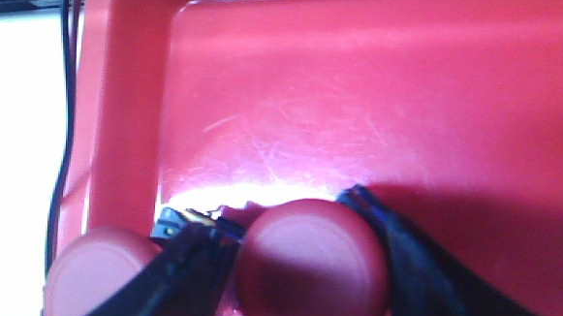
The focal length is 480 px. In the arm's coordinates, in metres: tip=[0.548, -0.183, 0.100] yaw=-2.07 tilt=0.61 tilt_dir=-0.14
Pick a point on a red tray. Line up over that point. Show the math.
Red tray: at (426, 72)
Spot straight below the gripper: (303, 255)
Gap right in the image ≈ 0.035 m
Gap up in the image ≈ 0.066 m
Image right, in the arm's axes = (cos(yaw), sin(yaw)) = (cos(-2.07), sin(-2.07)) = (-0.479, -0.878)
Image up, in the arm's axes = (-sin(yaw), cos(yaw)) = (0.878, -0.479)
Move = gap right × image right + gap up × image up = 0.035 × (-0.479, -0.878) + 0.066 × (0.878, -0.479) = (0.041, -0.062) m
New position = tip + move = (0.548, -0.183) + (0.041, -0.062) = (0.589, -0.245) m
Distance to move = √(0.041² + (-0.062)²) = 0.074 m
Lined up before the move (within 0.02 m)? 0.074 ≥ 0.02, so no
